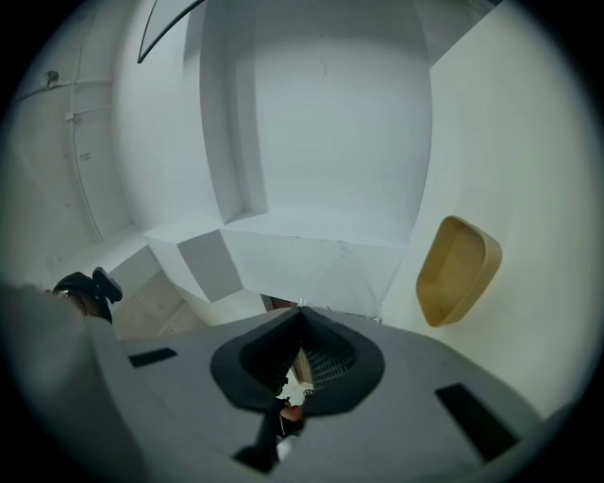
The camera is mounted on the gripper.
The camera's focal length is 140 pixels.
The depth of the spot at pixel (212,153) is 18.1 inches.
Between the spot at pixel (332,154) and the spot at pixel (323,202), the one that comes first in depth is the spot at pixel (332,154).
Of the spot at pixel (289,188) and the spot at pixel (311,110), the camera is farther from the spot at pixel (289,188).
